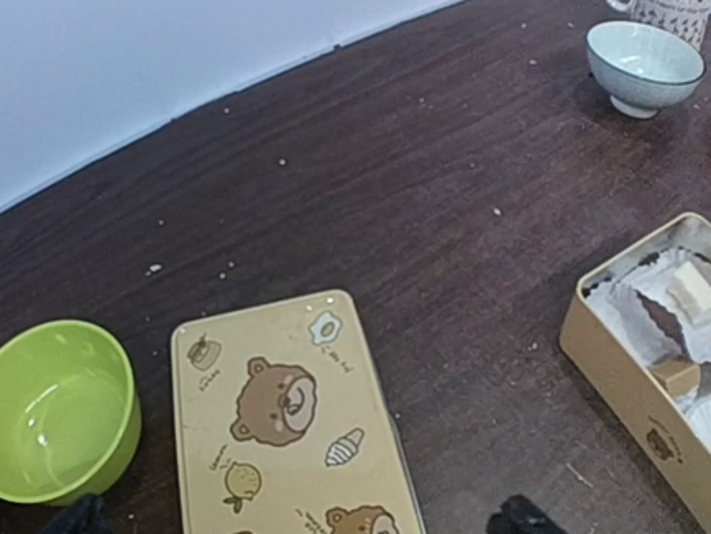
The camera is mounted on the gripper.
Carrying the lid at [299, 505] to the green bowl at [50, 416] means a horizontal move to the left in the frame.
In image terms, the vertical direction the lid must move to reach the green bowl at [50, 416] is up.
